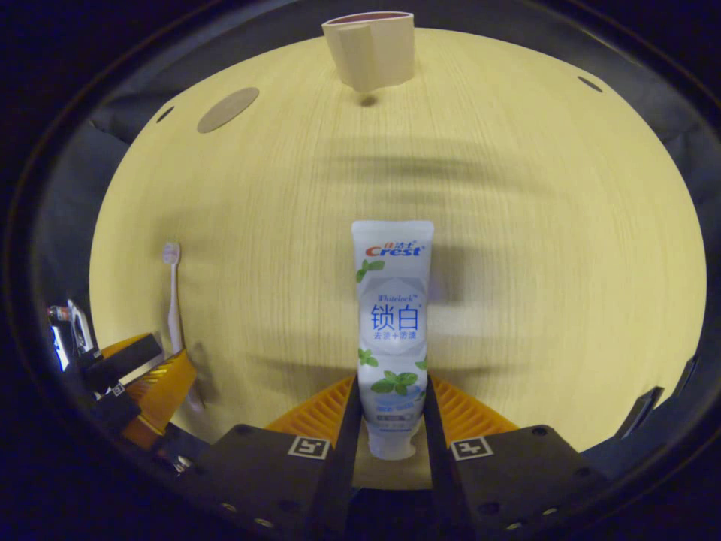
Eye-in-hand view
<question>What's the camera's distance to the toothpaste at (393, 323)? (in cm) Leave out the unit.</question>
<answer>10.8</answer>
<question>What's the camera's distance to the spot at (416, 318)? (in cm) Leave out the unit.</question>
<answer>10.7</answer>
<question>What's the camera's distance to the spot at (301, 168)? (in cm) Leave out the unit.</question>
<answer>16.6</answer>
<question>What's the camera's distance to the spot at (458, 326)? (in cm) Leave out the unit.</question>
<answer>13.2</answer>
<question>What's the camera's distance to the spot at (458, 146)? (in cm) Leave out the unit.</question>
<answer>14.9</answer>
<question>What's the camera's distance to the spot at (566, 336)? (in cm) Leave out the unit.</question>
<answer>11.6</answer>
